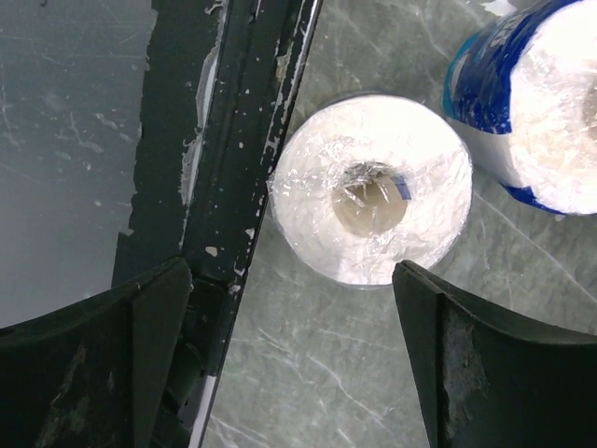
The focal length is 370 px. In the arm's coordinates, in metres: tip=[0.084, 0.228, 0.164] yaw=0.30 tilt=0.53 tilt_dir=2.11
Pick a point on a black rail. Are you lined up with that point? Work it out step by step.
Black rail: pixel (232, 140)
Where the gripper would land: (313, 219)
Offset right in the image: about -0.078 m
Offset up in the image: about 0.025 m
Image right, in the arm's axes = (cos(yaw), sin(yaw)) = (cos(0.30), sin(0.30)) = (0.955, 0.296)
Image up, in the arm's axes = (-sin(yaw), cos(yaw)) = (-0.296, 0.955)
Move = offset right * image right + offset up * image up = -0.078 * (0.955, 0.296) + 0.025 * (-0.296, 0.955) = (-0.082, 0.001) m
New position = tip + move = (0.084, 0.228) + (-0.082, 0.001) = (0.002, 0.229) m
Distance to move = sqrt((-0.082)^2 + 0.001^2) = 0.082 m
Lined up (within 0.02 m)? 0.082 >= 0.02, so no
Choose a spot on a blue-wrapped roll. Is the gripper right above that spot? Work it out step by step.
Blue-wrapped roll: pixel (536, 103)
Where the gripper would land: (313, 219)
Offset right in the image: about 0.098 m
Offset up in the image: about 0.062 m
Image right, in the arm's axes = (cos(yaw), sin(yaw)) = (cos(0.30), sin(0.30)) = (0.955, 0.296)
Image up, in the arm's axes = (-sin(yaw), cos(yaw)) = (-0.296, 0.955)
Move = offset right * image right + offset up * image up = 0.098 * (0.955, 0.296) + 0.062 * (-0.296, 0.955) = (0.075, 0.088) m
New position = tip + move = (0.084, 0.228) + (0.075, 0.088) = (0.159, 0.316) m
Distance to move = sqrt(0.075^2 + 0.088^2) = 0.116 m
Lined up (within 0.02 m)? 0.116 >= 0.02, so no
